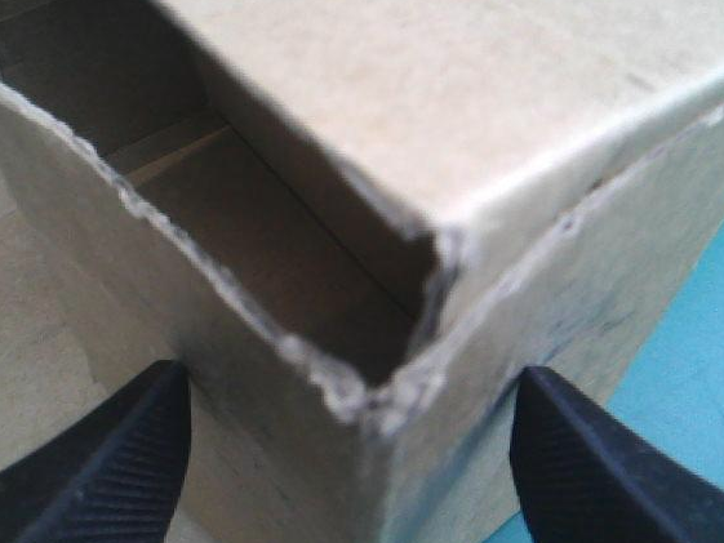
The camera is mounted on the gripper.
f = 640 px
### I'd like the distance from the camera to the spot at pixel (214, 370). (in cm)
11.1 centimeters

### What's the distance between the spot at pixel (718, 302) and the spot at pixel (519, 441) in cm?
19.5 centimeters

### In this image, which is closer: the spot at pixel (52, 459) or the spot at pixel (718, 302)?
the spot at pixel (52, 459)

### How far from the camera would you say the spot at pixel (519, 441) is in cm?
11.9 centimeters

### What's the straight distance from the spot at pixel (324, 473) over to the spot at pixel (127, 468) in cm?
2.9 centimeters

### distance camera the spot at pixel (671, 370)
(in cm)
25.8 centimeters

